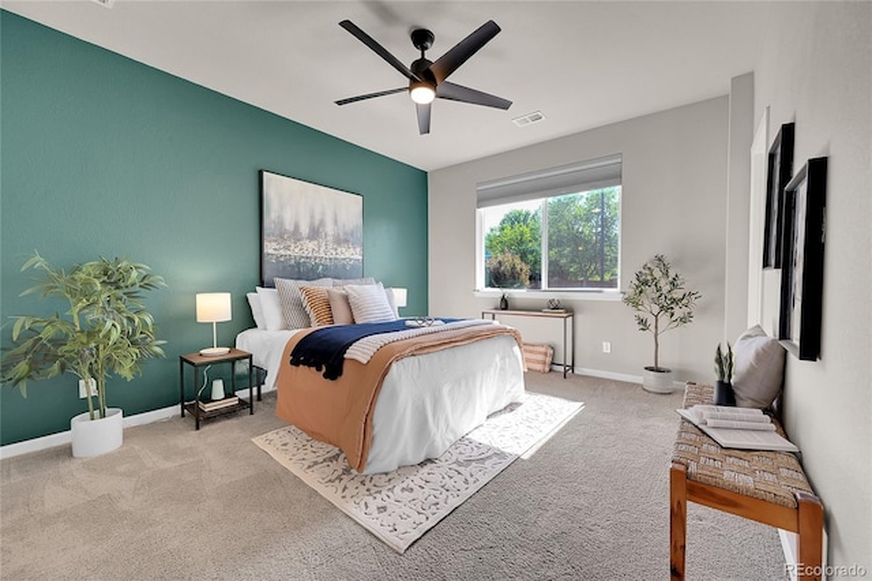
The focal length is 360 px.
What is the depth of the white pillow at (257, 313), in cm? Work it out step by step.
Edge pixels: (251, 292), (260, 329)
Actual size ≈ 37.0 cm
Size in pixels = √((260 − 251)² + (329 − 292)²) = 38 px
Distance = focal length × actual size / size in pixels = 360 × 37.0 / 38 = 350.5 cm
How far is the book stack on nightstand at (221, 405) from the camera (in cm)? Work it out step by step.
Edge pixels: (198, 407), (239, 401)
Actual size ≈ 33.0 cm
Size in pixels = √((239 − 198)² + (407 − 401)²) = 41 px
Distance = focal length × actual size / size in pixels = 360 × 33.0 / 41 = 289.8 cm
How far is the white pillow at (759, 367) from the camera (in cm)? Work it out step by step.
Edge pixels: (758, 325), (757, 408)
Actual size ≈ 36.3 cm
Size in pixels = √((758 − 757)² + (408 − 325)²) = 83 px
Distance = focal length × actual size / size in pixels = 360 × 36.3 / 83 = 157.4 cm
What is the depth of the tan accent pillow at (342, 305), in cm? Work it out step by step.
Edge pixels: (336, 286), (344, 324)
Actual size ≈ 36.8 cm
Size in pixels = √((344 − 336)² + (324 − 286)²) = 39 px
Distance = focal length × actual size / size in pixels = 360 × 36.8 / 39 = 339.7 cm
